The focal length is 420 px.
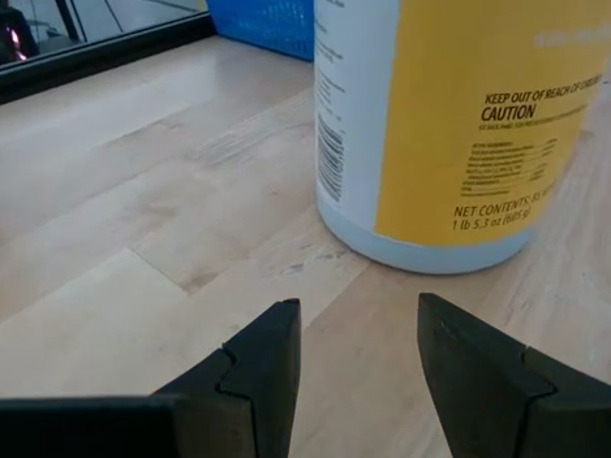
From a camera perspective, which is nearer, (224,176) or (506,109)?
(506,109)

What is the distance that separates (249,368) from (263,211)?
151 mm

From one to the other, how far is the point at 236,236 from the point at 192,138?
10.4cm

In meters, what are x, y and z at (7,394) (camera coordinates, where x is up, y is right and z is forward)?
(-0.056, -0.101, 0.143)

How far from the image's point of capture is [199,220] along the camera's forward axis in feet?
0.694

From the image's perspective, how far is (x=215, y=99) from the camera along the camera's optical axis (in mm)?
320

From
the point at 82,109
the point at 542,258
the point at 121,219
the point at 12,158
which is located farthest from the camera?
the point at 82,109

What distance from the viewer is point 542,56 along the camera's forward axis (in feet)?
0.385

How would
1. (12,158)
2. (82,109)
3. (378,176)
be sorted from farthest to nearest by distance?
(82,109), (12,158), (378,176)

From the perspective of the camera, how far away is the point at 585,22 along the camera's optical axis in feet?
0.374

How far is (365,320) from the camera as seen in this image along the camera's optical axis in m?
0.161

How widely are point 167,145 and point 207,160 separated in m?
0.036

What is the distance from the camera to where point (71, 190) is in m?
0.235

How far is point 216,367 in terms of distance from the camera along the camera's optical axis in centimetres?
6.8

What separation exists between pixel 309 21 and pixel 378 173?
0.804ft

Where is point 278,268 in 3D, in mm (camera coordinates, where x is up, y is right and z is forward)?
(-17, -12, 184)

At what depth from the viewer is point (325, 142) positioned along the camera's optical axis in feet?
0.572

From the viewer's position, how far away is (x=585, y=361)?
0.142 meters

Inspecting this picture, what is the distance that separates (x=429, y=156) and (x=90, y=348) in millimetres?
140

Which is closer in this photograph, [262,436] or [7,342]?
[262,436]

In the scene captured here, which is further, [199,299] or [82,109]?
[82,109]

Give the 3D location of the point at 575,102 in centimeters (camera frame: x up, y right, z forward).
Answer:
(4.1, 8.7, 13.4)

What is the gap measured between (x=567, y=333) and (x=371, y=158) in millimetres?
96
